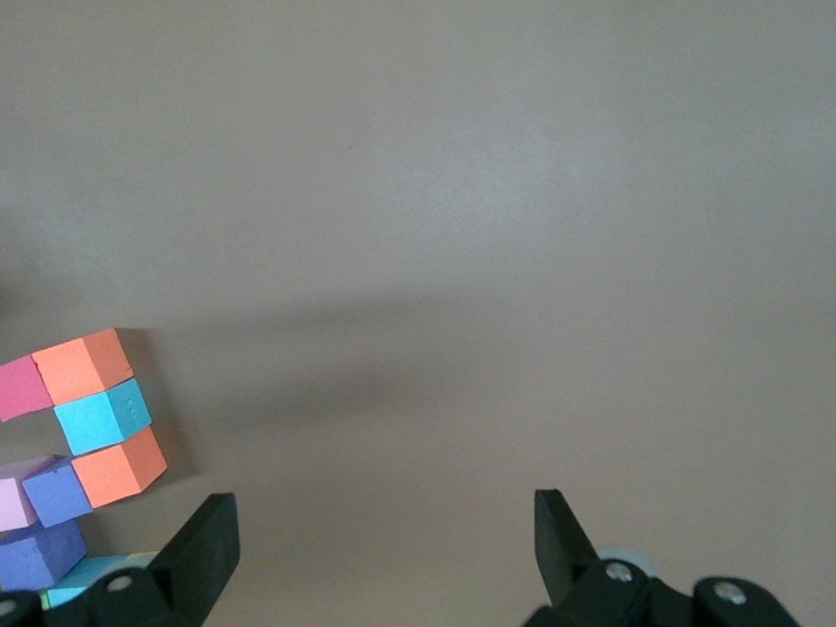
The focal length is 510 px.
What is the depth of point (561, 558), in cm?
12.3
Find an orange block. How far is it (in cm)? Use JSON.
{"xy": [82, 366], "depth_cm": 53.5}
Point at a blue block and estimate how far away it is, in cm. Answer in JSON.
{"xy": [97, 421], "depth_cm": 54.2}
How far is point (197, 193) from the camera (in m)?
0.57
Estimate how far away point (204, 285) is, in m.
0.58
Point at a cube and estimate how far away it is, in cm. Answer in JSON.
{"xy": [24, 395], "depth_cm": 53.8}
